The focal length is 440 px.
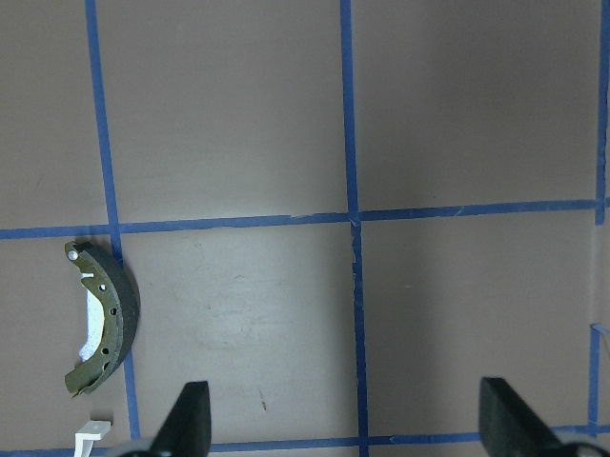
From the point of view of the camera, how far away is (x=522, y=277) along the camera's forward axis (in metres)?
0.445

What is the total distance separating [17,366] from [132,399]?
125mm

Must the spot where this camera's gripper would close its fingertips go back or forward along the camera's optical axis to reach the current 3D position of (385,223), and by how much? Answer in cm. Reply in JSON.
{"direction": "forward", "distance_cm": 28.0}

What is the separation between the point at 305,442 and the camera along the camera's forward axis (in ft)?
1.541

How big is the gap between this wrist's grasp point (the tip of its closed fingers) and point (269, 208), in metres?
0.294

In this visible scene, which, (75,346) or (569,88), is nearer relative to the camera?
(569,88)

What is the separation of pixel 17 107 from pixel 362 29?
1.124 ft

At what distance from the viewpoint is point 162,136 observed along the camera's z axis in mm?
432

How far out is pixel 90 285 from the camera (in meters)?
0.435

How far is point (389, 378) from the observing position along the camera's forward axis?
1.509 ft

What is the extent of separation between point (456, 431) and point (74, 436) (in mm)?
406

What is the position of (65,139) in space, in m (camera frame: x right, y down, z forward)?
(-0.238, -0.089, 0.434)

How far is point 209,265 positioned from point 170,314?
0.218 ft

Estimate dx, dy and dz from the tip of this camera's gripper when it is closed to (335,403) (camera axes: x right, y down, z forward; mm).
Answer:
(17, 124, 304)

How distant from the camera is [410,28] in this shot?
1.367ft

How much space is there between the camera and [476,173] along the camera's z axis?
0.433 meters

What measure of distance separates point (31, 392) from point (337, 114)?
1.413ft

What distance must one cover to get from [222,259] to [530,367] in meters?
0.335

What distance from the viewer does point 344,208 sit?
1.438ft

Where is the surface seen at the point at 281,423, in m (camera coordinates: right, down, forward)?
(-0.027, 0.204, 0.467)

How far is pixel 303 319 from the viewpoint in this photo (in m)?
0.453

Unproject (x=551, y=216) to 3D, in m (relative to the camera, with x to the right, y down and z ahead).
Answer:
(0.241, -0.014, 0.437)

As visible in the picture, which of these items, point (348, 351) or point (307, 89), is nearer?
point (307, 89)

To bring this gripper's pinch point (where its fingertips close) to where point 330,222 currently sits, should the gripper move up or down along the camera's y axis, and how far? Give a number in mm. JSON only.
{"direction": "up", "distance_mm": 65}
